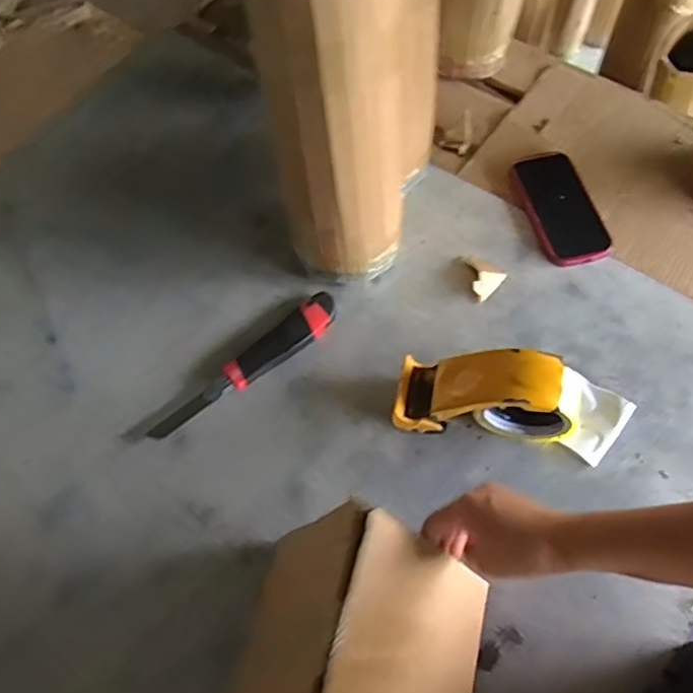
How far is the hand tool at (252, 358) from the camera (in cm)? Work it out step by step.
Edges: (157, 439), (333, 298)
Physical span across the line of sight ≈ 23.2 cm
Apparent span = √((333 - 157)² + (439 - 298)²) = 226 px
Focal length ≈ 620 px
Distance from the camera = focal length × physical span / apparent span = 620 × 23.2 / 226 = 63.6 cm
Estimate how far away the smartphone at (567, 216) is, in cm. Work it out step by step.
Edges: (532, 156), (586, 263)
Physical span across the line of sight ≈ 14.3 cm
Apparent span = √((586 - 532)² + (263 - 156)²) = 120 px
Distance from the camera = focal length × physical span / apparent span = 620 × 14.3 / 120 = 73.9 cm
